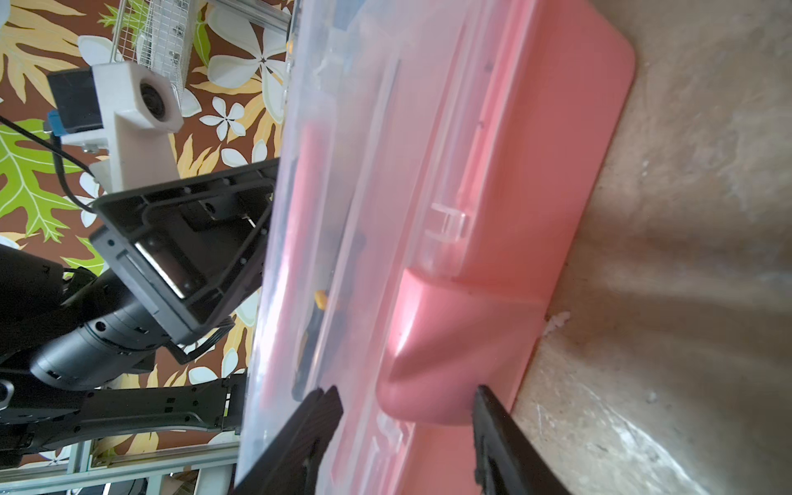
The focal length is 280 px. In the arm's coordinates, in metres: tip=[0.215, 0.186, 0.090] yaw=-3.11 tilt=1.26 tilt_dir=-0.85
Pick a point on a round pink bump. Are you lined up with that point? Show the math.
Round pink bump: at (437, 343)
Going straight down, the gripper lands at: (415, 403)
Error right in the picture: about 0.013 m
Error up in the picture: about 0.019 m
Picture right, in the arm's axes = (cos(yaw), sin(yaw)) = (cos(-3.11), sin(-3.11)) = (-1.000, -0.032)
Picture up, in the arm's axes = (-sin(yaw), cos(yaw)) = (0.032, -1.000)
Move = error right * picture right + error up * picture up = 0.013 * (-1.000, -0.032) + 0.019 * (0.032, -1.000) = (-0.012, -0.019) m
New position = tip + move = (0.215, 0.186) + (-0.012, -0.019) = (0.203, 0.167) m
Distance to move = sqrt((-0.012)^2 + (-0.019)^2) = 0.022 m
Lined up (within 0.02 m)? 0.022 >= 0.02, so no
